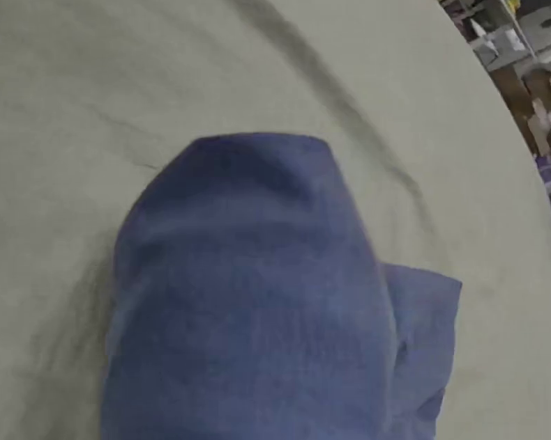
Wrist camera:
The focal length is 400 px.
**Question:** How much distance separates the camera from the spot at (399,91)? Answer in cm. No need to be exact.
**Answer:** 36 centimeters

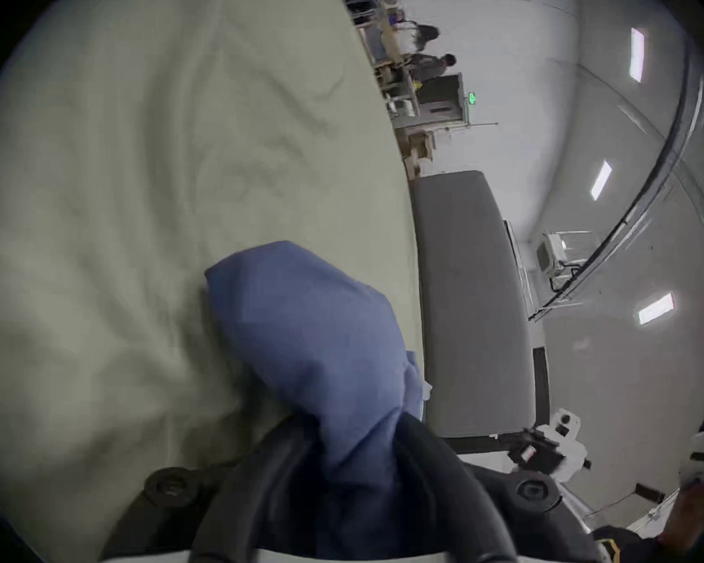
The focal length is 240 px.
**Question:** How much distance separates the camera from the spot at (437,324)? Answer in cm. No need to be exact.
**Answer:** 101 centimeters

